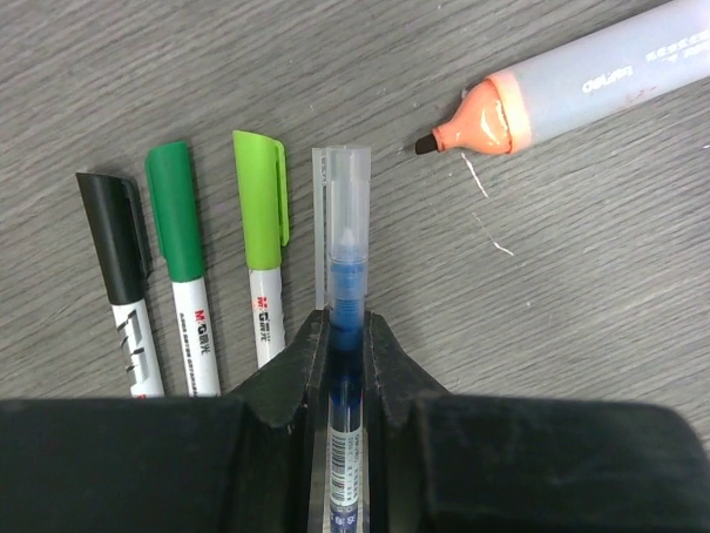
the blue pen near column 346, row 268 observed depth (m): 0.123
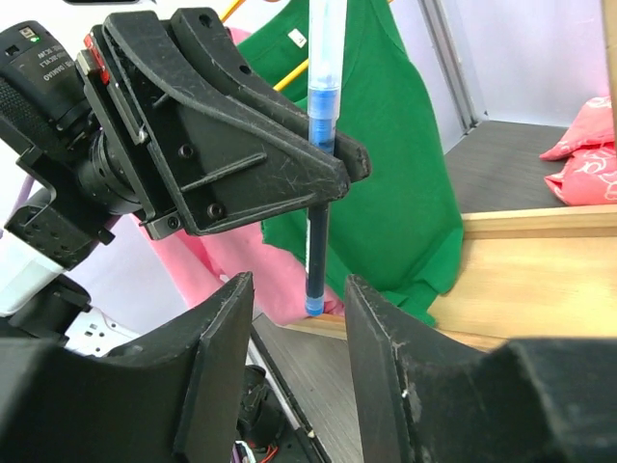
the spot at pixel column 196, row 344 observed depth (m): 0.078
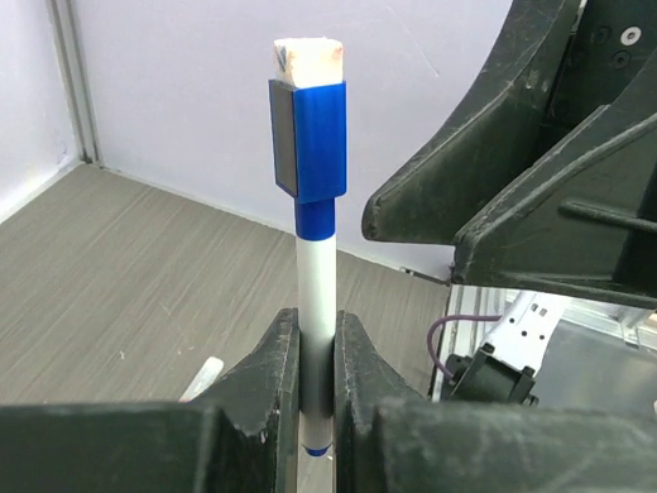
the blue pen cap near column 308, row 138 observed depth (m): 0.096
